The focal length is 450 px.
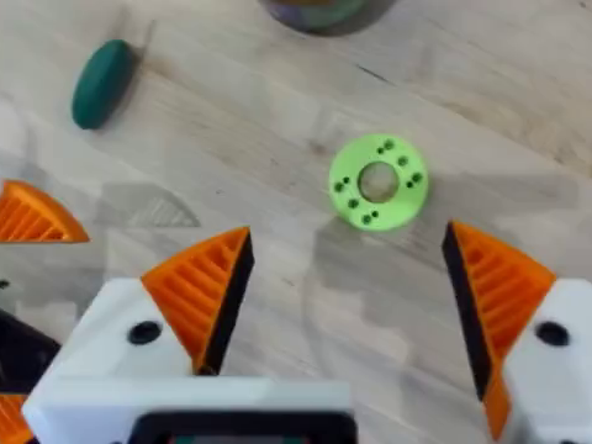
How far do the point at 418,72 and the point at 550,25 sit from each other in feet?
0.399

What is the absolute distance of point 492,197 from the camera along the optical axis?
39.7 centimetres

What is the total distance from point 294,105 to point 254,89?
0.041 metres

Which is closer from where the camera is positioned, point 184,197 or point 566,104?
point 566,104

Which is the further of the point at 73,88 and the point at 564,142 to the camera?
the point at 73,88

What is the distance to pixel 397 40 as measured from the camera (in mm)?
406

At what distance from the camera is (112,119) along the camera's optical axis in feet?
1.516

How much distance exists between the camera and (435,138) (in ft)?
1.324

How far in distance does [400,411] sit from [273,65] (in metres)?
0.349

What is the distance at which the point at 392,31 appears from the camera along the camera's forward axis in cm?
40.6

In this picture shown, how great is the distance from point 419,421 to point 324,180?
0.802 ft

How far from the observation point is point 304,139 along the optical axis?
427 millimetres

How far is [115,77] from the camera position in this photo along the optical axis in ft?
1.423

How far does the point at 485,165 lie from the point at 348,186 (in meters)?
0.126

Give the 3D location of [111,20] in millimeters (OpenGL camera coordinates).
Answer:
(-180, 198, -457)

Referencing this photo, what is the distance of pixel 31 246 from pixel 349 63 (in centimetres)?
36.9

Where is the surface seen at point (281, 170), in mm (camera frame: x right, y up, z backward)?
(-13, 49, -432)

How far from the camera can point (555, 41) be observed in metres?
0.380

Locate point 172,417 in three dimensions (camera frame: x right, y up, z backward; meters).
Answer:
(-0.031, -0.049, -0.116)

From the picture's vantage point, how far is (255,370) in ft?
1.473
